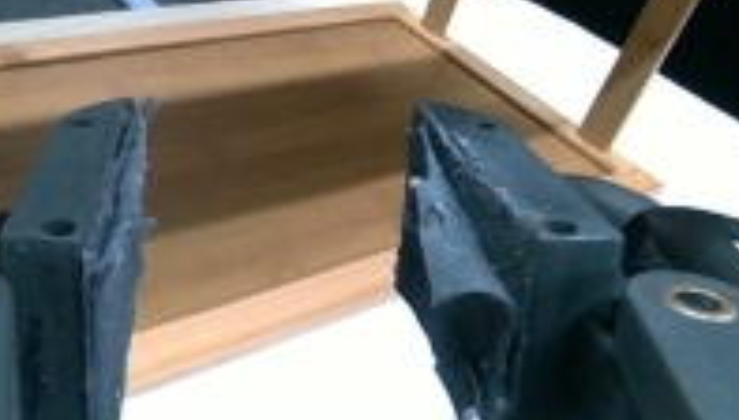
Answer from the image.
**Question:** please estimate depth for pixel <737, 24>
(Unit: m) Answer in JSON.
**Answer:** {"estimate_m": 1.116}

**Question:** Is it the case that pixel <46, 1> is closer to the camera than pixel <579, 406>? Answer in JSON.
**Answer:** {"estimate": false}

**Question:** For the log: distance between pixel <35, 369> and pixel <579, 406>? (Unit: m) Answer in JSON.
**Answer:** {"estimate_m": 0.052}

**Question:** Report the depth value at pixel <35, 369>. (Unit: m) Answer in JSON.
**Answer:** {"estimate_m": 0.075}

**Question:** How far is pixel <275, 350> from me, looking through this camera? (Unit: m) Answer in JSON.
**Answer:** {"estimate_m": 0.320}

